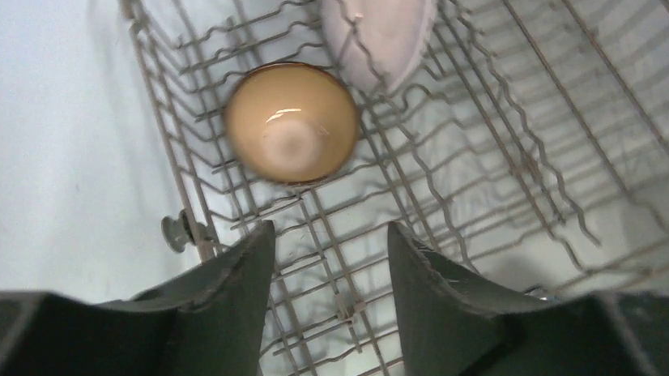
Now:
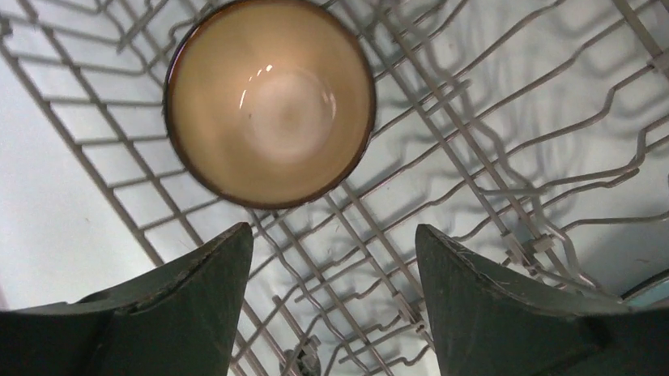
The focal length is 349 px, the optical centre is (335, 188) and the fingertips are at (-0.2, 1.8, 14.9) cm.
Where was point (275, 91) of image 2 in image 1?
[287, 127]
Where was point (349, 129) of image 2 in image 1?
[330, 161]
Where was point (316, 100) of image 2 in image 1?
[313, 140]
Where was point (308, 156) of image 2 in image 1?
[296, 172]
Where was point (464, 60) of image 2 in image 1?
[412, 144]
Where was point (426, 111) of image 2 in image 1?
[385, 166]
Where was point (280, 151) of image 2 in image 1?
[279, 164]
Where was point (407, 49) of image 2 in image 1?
[380, 128]
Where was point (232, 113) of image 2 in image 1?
[256, 132]
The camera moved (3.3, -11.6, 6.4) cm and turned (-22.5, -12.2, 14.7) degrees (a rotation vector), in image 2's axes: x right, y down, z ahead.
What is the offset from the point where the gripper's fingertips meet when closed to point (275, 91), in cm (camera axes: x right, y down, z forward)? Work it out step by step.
Same point in image 1: (287, 127)
Lens distortion: small
Without the rotation = (287, 127) rotated by (22.5, 12.2, -14.7) degrees = (325, -23)
Disparity in y = -23 - 91 = -114 px
Pixels from centre = -23 - 188 = -211 px
Depth = (focal length × move down - pixels from centre × move ahead) / disparity = (349 × (-11.6) - (-211) × 6.4) / (-114) = (-4048.4 - (-1350.4)) / (-114) = -2698 / (-114) = 23.7 cm
Right of the camera = (x - centre x) × depth / focal length = (275 - 335) × 23.7 / 349 = -4.1 cm
Down from the camera = (y - centre y) × depth / focal length = (91 - 188) × 23.7 / 349 = -6.6 cm
Offset = (right, down, depth) - fingertips = (-4.1, -6.6, 23.7) - (-0.2, 1.8, 14.9) = (-3.9, -8.4, 8.8) cm
Between the fingers? no
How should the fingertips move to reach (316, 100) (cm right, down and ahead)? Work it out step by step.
Same point in image 1: (313, 140)
Lens distortion: small
Without the rotation = (313, 140) rotated by (22.5, 12.2, -14.7) degrees = (357, -17)
Disparity in y = -17 - 100 = -117 px
Pixels from centre = -17 - 188 = -205 px
Depth = (focal length × move down - pixels from centre × move ahead) / disparity = (349 × (-11.6) - (-205) × 6.4) / (-117) = (-4048.4 - (-1312)) / (-117) = -2736.4 / (-117) = 23.4 cm
Right of the camera = (x - centre x) × depth / focal length = (316 - 335) × 23.4 / 349 = -1.3 cm
Down from the camera = (y - centre y) × depth / focal length = (100 - 188) × 23.4 / 349 = -5.9 cm
Offset = (right, down, depth) - fingertips = (-1.3, -5.9, 23.4) - (-0.2, 1.8, 14.9) = (-1.1, -7.7, 8.5) cm
Between the fingers? no
